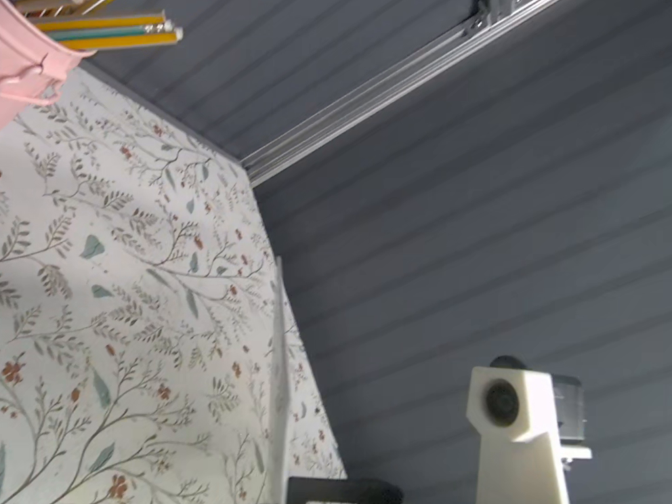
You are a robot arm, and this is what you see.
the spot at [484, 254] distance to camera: 702 mm
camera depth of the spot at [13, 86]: 265 mm
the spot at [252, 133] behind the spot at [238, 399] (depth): 286 mm
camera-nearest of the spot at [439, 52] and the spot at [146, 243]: the spot at [146, 243]
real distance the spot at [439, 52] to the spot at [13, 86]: 625 mm
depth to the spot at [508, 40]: 736 mm
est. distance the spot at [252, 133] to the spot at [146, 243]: 374 mm
